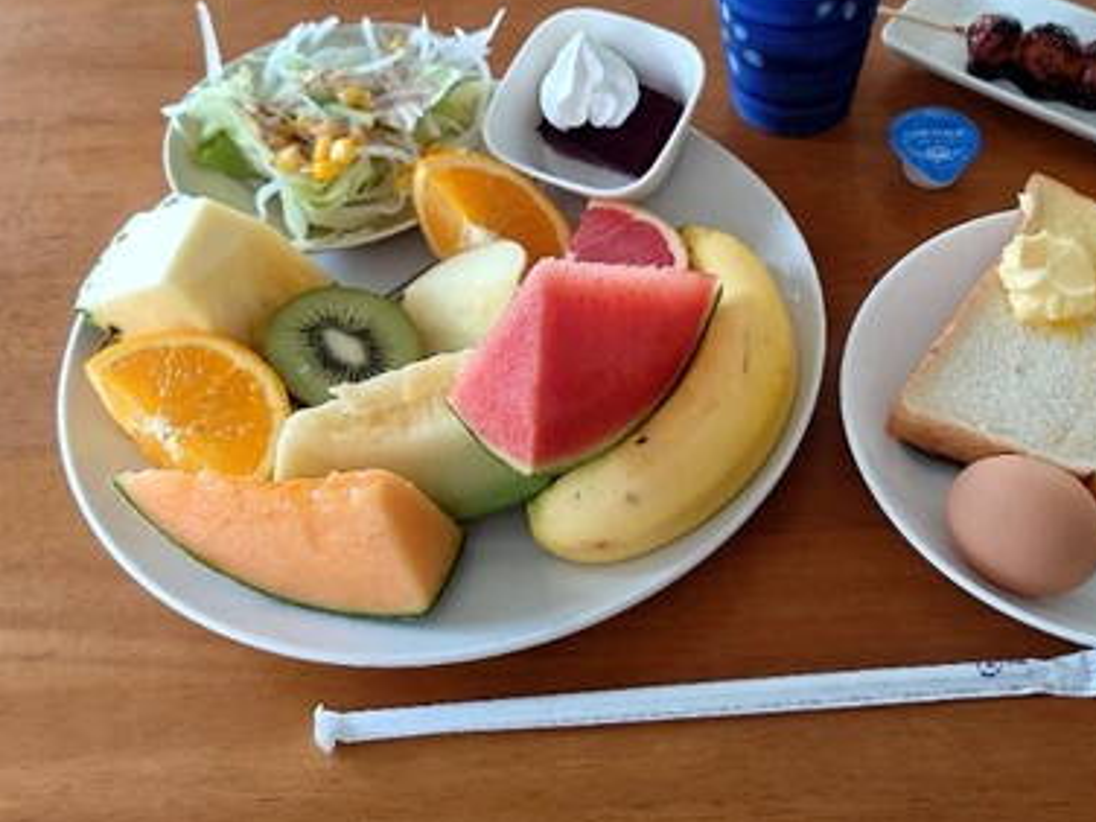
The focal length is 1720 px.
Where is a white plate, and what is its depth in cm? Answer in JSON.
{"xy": [496, 543], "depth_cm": 60.8}
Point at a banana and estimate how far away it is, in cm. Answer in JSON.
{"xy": [686, 427], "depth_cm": 59.6}
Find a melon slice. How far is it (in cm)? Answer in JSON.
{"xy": [310, 534], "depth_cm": 57.1}
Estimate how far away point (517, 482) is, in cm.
59.9
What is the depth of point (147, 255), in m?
0.64
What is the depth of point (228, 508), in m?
0.58
